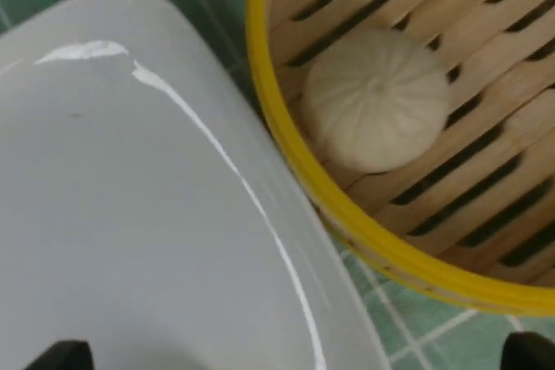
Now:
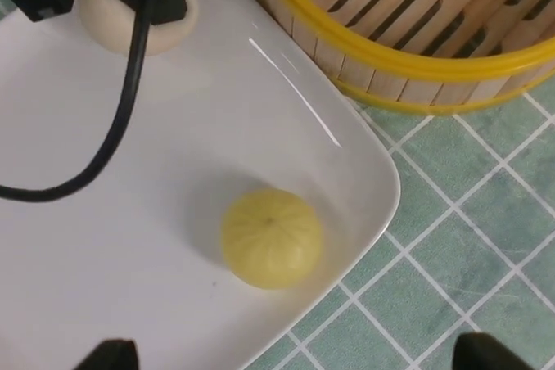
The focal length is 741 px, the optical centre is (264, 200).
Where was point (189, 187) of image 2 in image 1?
[120, 359]
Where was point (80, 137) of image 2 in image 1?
out of view
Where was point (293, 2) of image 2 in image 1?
[288, 150]
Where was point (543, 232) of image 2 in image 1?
out of view
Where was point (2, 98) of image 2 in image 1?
out of view
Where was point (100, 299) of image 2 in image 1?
out of view
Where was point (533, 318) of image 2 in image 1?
out of view
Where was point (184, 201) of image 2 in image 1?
out of view
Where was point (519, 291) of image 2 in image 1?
out of view
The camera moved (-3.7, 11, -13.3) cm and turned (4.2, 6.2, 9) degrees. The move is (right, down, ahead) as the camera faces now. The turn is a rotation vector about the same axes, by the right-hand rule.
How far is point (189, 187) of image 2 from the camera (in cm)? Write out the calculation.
Same point in image 1: (120, 359)
Lens distortion: small
Corrected for the turn = (120, 359) rotated by (-4.2, -6.2, -9) degrees = (64, 450)
Shift in y = 450 - 187 = 263 px
Pixels from centre = 450 - 200 = 250 px
Depth = (focal length * move down - pixels from centre * move ahead) / shift = (741 * 11 - 250 * (-13.3)) / 263 = (8151 - (-3325)) / 263 = 11476 / 263 = 43.6 cm
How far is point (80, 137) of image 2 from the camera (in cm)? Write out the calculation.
Same point in image 1: out of view, so can't triangulate
Estimated depth: about 44.5 cm
